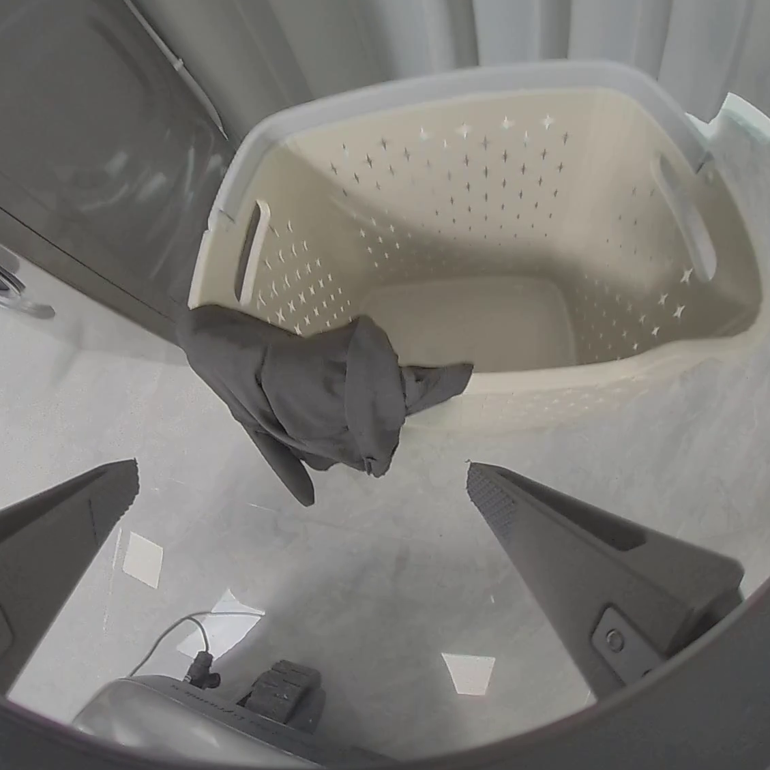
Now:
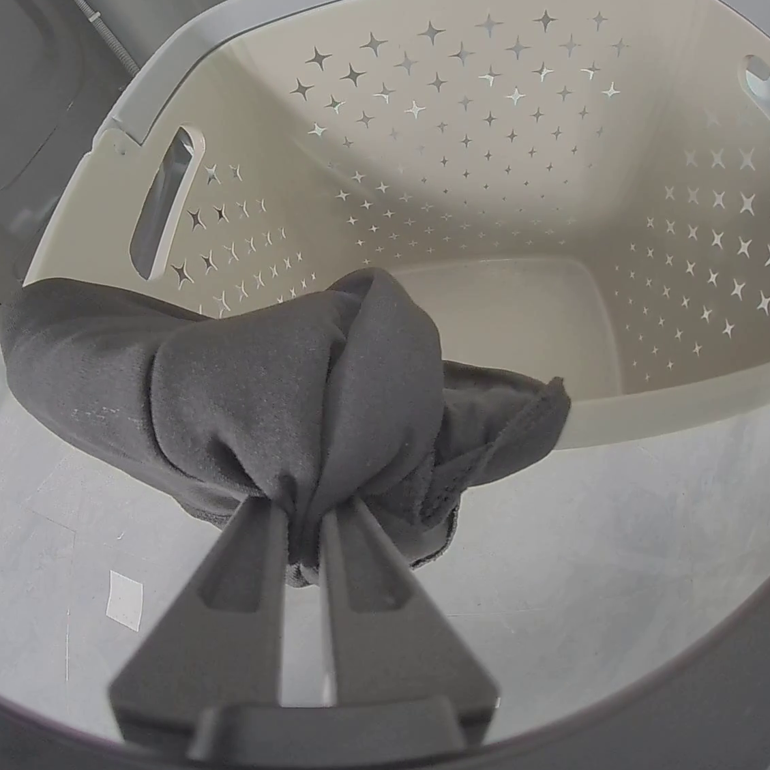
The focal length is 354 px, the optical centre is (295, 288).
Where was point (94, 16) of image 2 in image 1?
[178, 63]
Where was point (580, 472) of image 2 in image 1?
[527, 447]
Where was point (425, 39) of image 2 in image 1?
[419, 140]
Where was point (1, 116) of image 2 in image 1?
[119, 154]
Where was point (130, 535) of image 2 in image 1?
[183, 469]
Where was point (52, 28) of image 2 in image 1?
[149, 79]
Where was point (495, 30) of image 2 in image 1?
[469, 132]
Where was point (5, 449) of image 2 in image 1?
[74, 401]
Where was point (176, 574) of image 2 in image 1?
[218, 499]
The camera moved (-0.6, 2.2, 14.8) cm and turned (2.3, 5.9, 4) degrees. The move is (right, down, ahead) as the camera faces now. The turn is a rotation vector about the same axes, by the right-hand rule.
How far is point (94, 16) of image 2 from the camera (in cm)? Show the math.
Same point in image 1: (178, 63)
Lens distortion: too large to triangulate
Depth ≈ 35.4 cm
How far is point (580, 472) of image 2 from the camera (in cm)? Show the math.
Same point in image 1: (527, 447)
Lens distortion: too large to triangulate
Depth ≈ 27.7 cm
